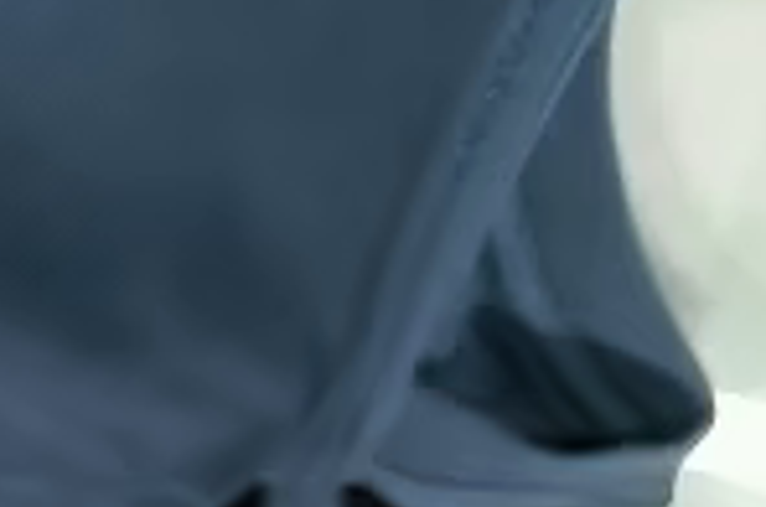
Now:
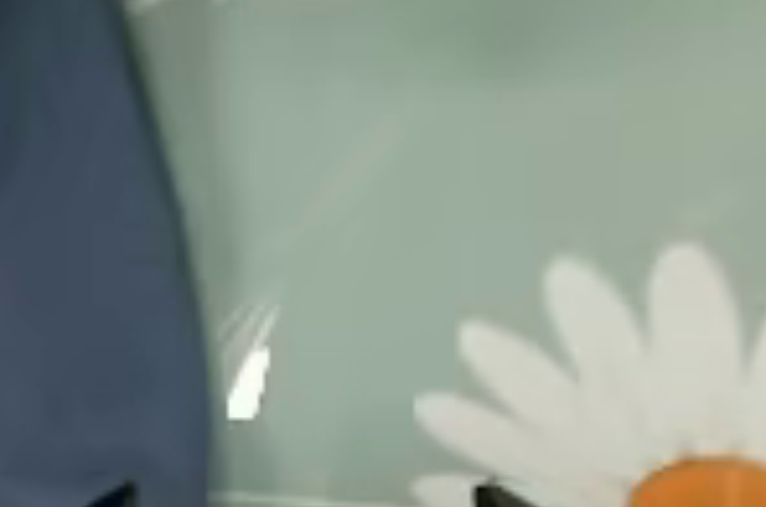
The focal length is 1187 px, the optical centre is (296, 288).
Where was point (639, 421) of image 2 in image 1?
out of view
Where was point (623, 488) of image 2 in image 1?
out of view
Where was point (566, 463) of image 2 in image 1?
out of view
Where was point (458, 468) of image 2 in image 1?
out of view
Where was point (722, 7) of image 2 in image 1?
out of view
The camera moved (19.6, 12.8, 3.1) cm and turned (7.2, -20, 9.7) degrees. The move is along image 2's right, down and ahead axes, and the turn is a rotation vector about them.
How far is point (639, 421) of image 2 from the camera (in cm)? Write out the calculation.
In image 1: out of view, so can't triangulate
Depth ~ 20.7 cm
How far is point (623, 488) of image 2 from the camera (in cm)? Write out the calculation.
In image 1: out of view, so can't triangulate
Depth ~ 21.5 cm
